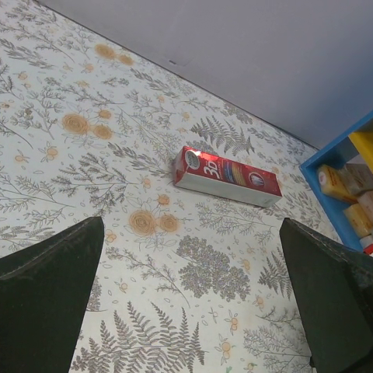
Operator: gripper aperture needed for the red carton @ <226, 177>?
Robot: 2.6 inches
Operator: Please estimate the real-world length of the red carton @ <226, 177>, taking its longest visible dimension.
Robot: 8.0 inches
